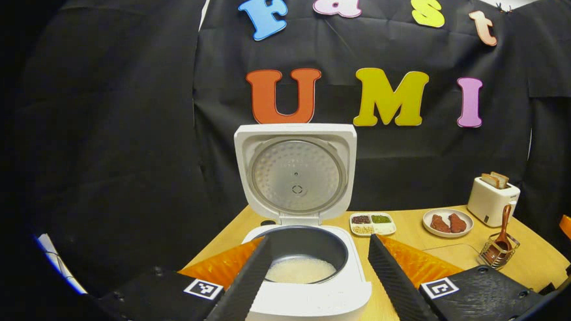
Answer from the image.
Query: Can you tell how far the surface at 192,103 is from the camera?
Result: 90.1 centimeters
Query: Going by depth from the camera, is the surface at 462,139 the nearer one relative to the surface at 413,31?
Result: no
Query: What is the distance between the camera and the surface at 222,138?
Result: 94.9 centimeters
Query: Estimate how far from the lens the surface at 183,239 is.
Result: 88.8 centimeters
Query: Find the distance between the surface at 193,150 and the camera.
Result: 94.2 centimeters
